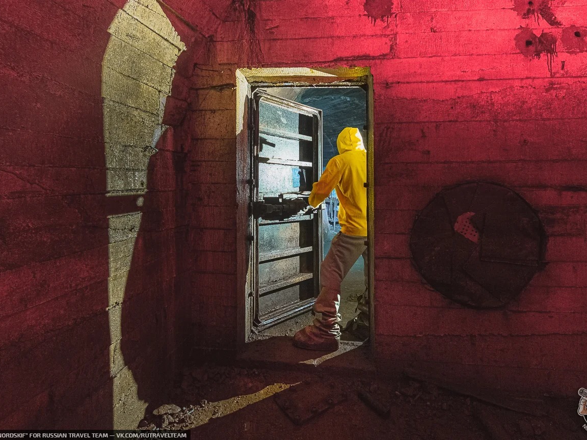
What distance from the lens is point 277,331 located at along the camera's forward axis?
3576 mm

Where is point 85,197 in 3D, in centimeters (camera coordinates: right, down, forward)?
(-118, -13, 182)

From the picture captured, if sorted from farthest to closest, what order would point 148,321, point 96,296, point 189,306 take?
point 189,306 → point 148,321 → point 96,296

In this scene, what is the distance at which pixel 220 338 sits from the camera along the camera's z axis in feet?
9.80

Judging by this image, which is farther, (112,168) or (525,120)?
(525,120)

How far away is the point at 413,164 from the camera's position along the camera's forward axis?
261 cm

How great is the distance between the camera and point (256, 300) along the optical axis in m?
3.41

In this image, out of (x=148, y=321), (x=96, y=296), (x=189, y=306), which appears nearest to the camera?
(x=96, y=296)

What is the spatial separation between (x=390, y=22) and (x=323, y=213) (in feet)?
8.14

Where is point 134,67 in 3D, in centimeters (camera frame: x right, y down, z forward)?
(-107, -103, 216)

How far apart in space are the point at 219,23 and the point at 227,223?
1778 mm

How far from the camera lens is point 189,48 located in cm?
265

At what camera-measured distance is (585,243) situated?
2450 mm

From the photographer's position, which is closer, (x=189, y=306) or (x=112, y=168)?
(x=112, y=168)

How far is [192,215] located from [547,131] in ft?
9.81

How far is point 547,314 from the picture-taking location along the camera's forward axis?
2501 mm

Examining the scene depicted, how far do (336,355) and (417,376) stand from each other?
28.5 inches

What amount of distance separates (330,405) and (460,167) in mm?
2149

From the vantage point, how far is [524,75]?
2.49m

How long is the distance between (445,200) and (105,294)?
2.53m

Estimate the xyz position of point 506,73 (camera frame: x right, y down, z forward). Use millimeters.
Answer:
(1673, -1153, 2512)

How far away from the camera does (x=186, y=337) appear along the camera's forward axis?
116 inches

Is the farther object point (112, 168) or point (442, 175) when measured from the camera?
point (442, 175)
